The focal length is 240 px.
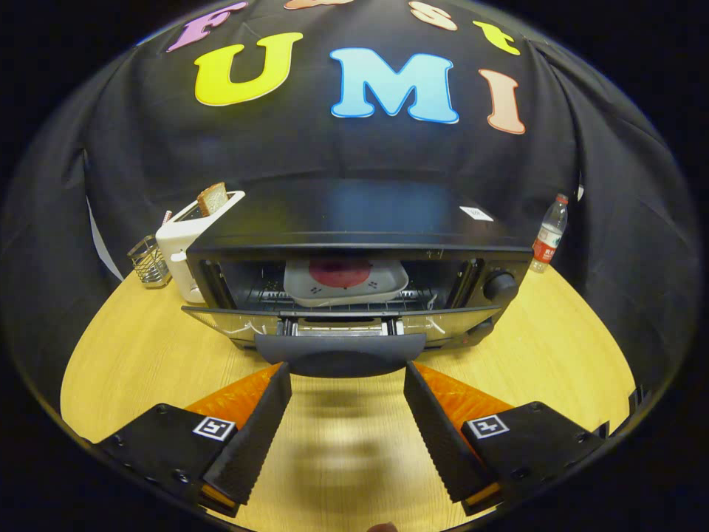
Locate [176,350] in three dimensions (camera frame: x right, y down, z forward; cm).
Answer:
(-23.8, 12.9, 23.1)

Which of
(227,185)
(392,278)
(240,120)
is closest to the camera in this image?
(392,278)

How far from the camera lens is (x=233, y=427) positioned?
0.059 m

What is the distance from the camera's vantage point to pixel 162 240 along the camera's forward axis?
24.3 cm

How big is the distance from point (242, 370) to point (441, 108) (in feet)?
2.719

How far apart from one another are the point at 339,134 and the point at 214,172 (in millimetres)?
380

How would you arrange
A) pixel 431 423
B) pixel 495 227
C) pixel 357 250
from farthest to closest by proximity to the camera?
pixel 495 227 > pixel 357 250 > pixel 431 423

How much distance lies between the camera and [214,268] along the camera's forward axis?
177 millimetres

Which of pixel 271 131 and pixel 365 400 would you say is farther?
pixel 271 131

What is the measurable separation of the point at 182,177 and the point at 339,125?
501 millimetres

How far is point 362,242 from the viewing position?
16.8 cm

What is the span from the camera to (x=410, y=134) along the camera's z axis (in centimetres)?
56.6

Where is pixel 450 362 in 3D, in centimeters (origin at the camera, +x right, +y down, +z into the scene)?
(12.4, 14.2, 26.6)

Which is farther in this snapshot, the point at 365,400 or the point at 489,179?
the point at 489,179

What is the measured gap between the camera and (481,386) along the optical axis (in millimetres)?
231

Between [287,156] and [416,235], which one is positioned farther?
[287,156]

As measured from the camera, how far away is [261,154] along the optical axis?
0.554m

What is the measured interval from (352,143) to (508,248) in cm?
56.1

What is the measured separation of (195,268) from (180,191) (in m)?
0.629

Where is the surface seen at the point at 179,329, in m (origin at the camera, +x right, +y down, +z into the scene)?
(-0.254, 0.105, 0.262)

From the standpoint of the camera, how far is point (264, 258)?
166 mm

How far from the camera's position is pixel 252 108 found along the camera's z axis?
0.463 meters

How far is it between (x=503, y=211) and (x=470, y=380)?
75.6 centimetres
